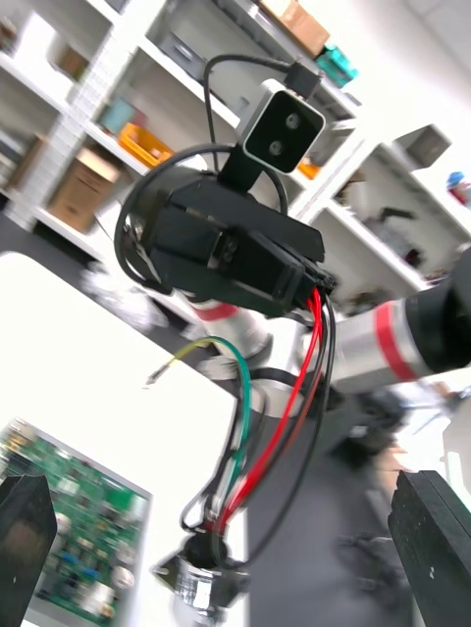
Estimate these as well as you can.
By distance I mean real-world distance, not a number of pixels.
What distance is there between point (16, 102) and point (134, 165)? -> Looks like 0.89 m.
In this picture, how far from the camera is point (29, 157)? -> It's roughly 2.39 m from the lens.
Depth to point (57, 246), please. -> Close to 2.39 m.
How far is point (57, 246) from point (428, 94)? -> Straight line: 2.46 m.
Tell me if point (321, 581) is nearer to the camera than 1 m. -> No
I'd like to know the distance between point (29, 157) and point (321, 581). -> Around 2.85 m, point to point.
